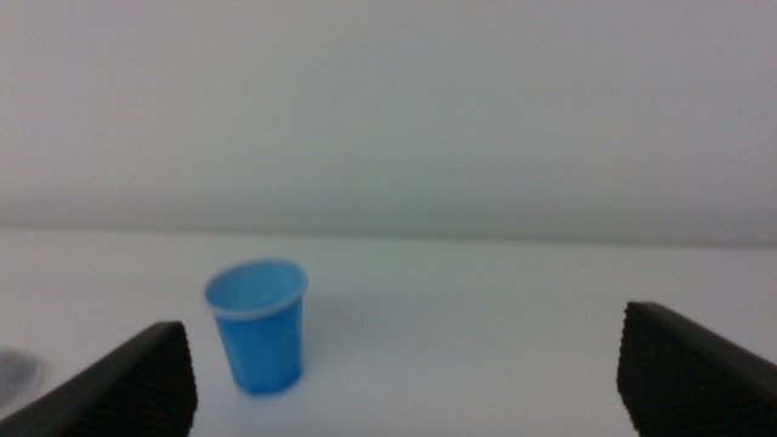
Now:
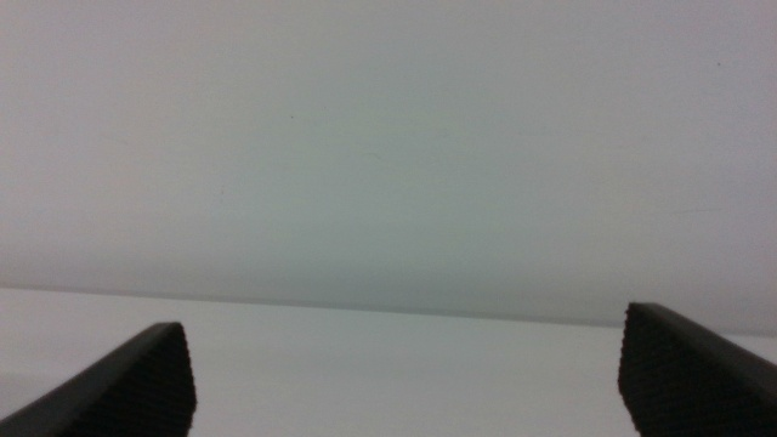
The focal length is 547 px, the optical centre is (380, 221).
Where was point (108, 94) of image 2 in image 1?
[157, 50]
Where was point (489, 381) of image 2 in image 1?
[554, 318]
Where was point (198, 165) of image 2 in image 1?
[249, 117]
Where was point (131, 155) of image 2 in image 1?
[184, 111]
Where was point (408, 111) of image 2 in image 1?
[458, 45]
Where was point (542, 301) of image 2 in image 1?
[606, 239]
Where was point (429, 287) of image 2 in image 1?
[486, 229]
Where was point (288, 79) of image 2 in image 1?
[332, 20]
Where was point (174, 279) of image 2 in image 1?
[234, 232]
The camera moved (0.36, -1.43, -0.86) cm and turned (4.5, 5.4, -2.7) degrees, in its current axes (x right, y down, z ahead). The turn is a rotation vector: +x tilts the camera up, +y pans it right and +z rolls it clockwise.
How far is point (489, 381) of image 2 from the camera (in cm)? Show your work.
Match in image 1: (554, 318)
Lens distortion: small
With the camera's turn undone = (554, 318) rotated by (-4.5, -5.4, 2.7) degrees = (496, 367)
Disparity in y = 367 - 381 = -14 px
Pixels from centre = 367 - 221 = 146 px
Depth = (focal length * move down - pixels from centre * move ahead) / disparity = (547 * (-1.43) - 146 * (-0.86)) / (-14) = (-782.21 - (-125.56)) / (-14) = -656.65 / (-14) = 46.9 cm
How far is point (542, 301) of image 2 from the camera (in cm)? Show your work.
Match in image 1: (606, 239)
Lens distortion: small
With the camera's turn undone = (606, 239) rotated by (-4.5, -5.4, 2.7) degrees = (547, 290)
Disparity in y = 290 - 301 = -11 px
Pixels from centre = 290 - 221 = 69 px
Depth = (focal length * move down - pixels from centre * move ahead) / disparity = (547 * (-1.43) - 69 * (-0.86)) / (-11) = (-782.21 - (-59.34)) / (-11) = -722.87 / (-11) = 65.7 cm
